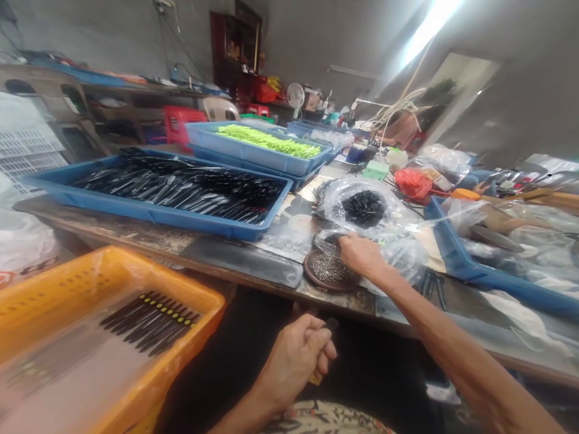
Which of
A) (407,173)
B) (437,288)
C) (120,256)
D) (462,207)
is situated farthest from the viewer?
(407,173)

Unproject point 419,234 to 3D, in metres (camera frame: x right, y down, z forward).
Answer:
(0.352, 0.063, 0.482)

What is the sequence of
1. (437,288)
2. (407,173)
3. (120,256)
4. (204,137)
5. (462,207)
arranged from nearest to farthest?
(437,288), (462,207), (120,256), (204,137), (407,173)

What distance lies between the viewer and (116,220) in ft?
1.330

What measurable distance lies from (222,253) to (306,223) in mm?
232

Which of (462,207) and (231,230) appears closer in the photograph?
(231,230)

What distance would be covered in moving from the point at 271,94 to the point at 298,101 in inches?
34.56

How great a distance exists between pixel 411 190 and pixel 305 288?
858 mm

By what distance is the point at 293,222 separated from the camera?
0.500 m

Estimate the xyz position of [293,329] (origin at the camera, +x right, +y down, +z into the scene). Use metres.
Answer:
(0.006, 0.180, 0.228)

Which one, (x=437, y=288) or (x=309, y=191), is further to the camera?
(x=309, y=191)

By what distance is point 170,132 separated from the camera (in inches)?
86.54

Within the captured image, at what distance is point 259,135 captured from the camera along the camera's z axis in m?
0.727

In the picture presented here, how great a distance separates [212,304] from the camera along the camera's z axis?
42.9cm

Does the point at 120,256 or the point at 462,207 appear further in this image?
the point at 120,256

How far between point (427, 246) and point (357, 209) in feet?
0.722

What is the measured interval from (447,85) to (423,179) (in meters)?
5.786

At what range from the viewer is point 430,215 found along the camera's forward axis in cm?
63.0

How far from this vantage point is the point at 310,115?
3928 millimetres

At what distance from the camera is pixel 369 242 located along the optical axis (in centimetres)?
33.7

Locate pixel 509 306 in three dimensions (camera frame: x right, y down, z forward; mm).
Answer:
(444, 240, 344)

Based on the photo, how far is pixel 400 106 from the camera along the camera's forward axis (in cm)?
68.1

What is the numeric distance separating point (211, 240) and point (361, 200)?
40.7 centimetres
